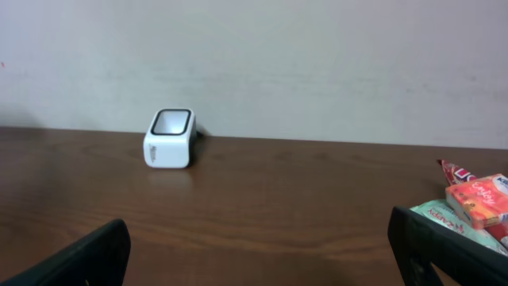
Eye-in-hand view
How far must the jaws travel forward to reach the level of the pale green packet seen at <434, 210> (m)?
I'd say 0.214m.
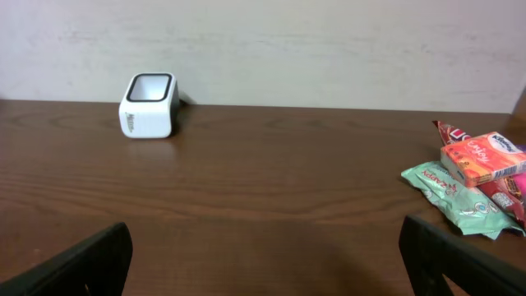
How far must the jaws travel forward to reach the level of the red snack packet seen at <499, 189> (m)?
I'd say 0.190m.
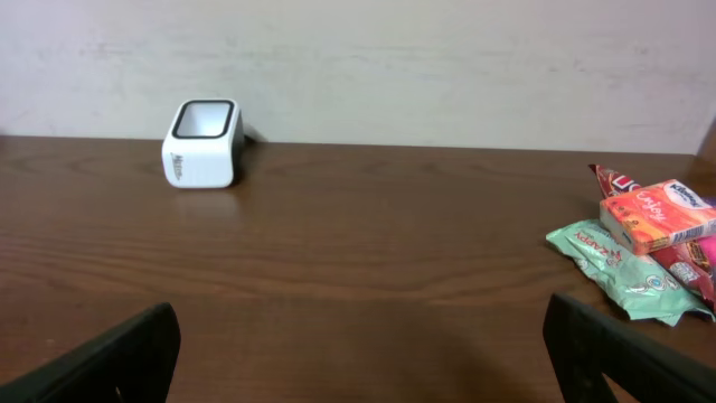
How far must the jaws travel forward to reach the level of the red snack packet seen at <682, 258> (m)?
I'd say 0.189m.
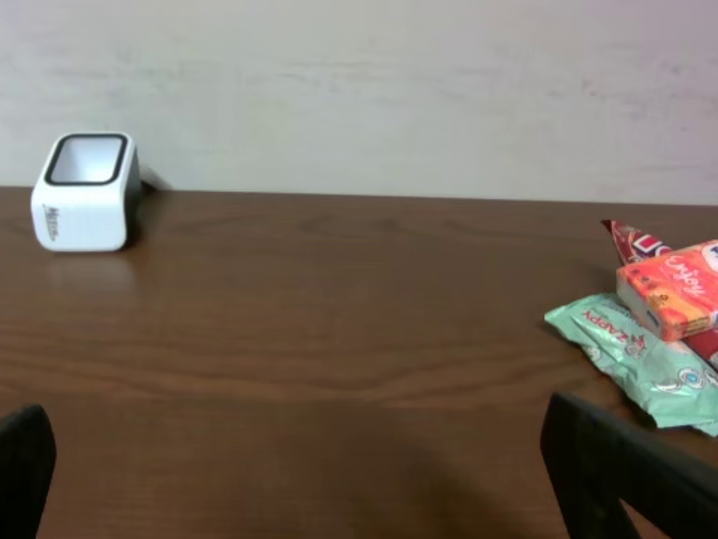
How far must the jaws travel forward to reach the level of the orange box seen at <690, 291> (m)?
I'd say 0.214m.
